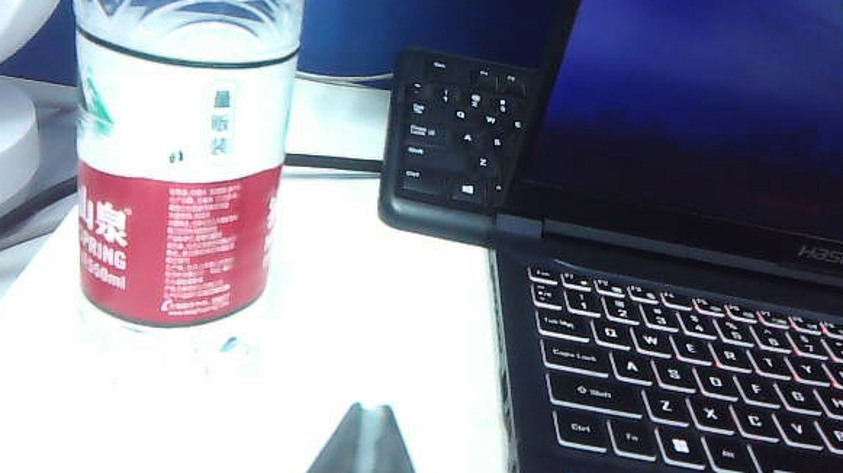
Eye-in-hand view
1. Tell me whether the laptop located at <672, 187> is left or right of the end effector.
right
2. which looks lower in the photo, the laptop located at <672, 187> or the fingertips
The fingertips.
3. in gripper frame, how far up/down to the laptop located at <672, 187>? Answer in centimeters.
10.1 down
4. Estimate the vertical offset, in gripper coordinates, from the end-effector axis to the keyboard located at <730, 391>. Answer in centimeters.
14.0 down
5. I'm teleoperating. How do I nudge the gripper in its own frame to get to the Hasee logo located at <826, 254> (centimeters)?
21.4 right, 14.0 down and 21.6 forward
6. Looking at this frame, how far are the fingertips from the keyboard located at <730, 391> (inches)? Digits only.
9.0
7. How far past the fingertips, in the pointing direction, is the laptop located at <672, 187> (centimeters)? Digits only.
21.9
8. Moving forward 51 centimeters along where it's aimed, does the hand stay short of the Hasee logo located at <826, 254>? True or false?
False.
